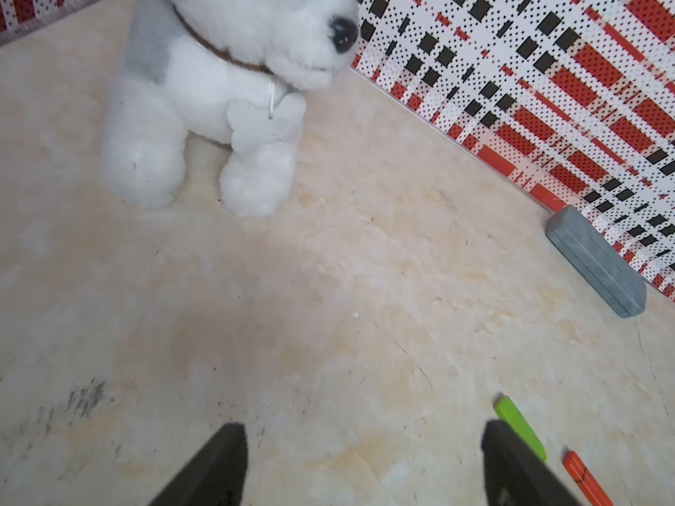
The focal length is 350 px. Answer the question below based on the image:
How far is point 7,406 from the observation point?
0.632ft

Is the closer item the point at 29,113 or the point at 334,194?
the point at 29,113

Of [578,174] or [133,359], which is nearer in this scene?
[133,359]

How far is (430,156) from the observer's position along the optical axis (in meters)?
0.464

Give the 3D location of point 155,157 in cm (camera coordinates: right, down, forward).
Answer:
(-12.1, -6.0, 24.6)

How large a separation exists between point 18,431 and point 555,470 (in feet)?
1.284

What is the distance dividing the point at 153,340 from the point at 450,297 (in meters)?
0.264

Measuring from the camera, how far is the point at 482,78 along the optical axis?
0.484m

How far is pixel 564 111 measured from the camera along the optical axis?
481mm

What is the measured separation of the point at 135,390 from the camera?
0.710 ft

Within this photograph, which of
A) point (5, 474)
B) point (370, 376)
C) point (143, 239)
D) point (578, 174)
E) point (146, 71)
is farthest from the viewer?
point (578, 174)

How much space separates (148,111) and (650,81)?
56.6cm

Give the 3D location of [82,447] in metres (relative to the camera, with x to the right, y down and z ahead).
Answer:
(-0.130, 0.093, 0.197)

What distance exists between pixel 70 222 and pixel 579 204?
681mm

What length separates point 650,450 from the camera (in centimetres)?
38.7

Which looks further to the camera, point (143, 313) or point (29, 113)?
point (29, 113)

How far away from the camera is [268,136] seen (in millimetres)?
242

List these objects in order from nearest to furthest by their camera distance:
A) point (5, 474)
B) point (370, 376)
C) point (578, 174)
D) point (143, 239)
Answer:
point (5, 474), point (143, 239), point (370, 376), point (578, 174)

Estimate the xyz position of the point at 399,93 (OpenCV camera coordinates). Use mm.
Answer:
(97, -231, 536)

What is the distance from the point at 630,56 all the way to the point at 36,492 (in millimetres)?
648

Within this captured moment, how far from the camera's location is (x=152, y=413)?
0.215 meters

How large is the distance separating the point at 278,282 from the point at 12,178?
179mm

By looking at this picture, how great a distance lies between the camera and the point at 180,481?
7.6 cm
